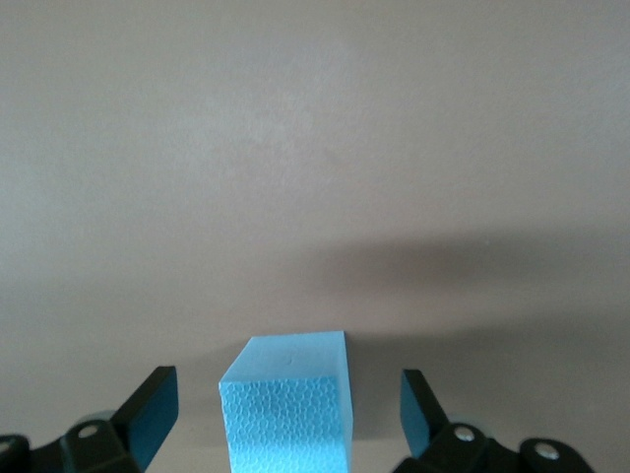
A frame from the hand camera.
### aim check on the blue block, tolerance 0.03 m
Yes

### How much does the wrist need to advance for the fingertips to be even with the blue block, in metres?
0.012 m

